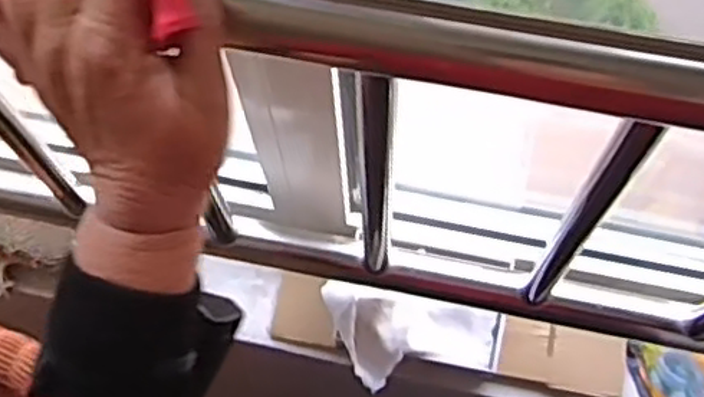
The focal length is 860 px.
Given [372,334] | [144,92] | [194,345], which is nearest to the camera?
[144,92]

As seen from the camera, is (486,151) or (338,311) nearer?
(338,311)

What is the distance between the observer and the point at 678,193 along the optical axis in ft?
2.839

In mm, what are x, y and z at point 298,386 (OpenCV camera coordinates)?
(-95, 331, 1522)

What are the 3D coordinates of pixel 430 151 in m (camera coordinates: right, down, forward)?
(0.080, -0.048, 0.879)

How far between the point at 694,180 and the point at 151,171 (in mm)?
660

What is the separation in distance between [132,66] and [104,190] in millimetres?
63

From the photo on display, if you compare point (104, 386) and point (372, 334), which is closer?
point (104, 386)

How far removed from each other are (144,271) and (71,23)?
11.1cm

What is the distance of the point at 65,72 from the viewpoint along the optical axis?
0.365 meters

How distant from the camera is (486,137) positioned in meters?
0.871

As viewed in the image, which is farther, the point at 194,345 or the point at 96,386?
the point at 194,345

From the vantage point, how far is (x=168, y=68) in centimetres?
36.1

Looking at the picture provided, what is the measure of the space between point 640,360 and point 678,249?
0.113 meters

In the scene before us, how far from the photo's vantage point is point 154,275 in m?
0.387

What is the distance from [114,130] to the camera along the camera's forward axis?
0.364 m

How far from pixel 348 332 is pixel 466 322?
0.117m

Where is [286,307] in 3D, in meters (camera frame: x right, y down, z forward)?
(-0.066, 0.109, 0.870)

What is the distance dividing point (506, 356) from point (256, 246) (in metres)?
0.284

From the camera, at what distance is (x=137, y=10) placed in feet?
1.149

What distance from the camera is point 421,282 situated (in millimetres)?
707

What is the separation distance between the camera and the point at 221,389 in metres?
1.521

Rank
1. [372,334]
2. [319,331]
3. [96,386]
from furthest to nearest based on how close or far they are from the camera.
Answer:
[319,331] > [372,334] > [96,386]
